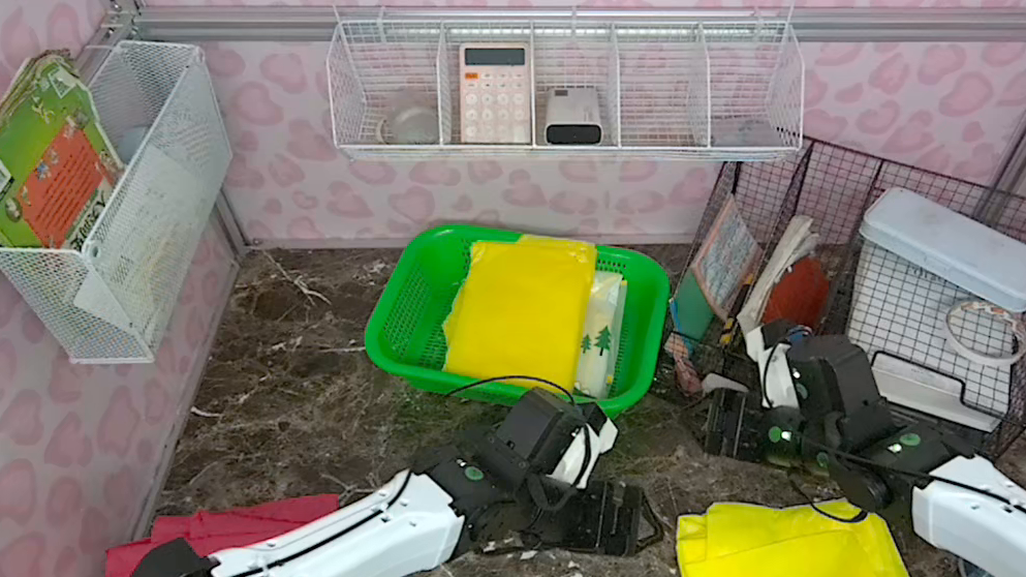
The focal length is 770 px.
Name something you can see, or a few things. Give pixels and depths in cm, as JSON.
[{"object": "colourful picture book", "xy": [726, 260], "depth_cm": 110.5}, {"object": "pink white calculator", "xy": [496, 81], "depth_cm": 95.4}, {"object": "small grey white device", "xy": [571, 116], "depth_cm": 94.4}, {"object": "white round dish", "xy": [414, 124], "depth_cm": 94.5}, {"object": "white wire shelf", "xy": [457, 70], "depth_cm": 94.8}, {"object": "green red book", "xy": [47, 165], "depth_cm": 73.8}]
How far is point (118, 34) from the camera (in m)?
0.91
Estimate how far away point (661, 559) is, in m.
0.90
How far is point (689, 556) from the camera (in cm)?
88.5
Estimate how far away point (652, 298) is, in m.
1.05
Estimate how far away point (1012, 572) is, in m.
0.53
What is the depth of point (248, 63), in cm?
104.0
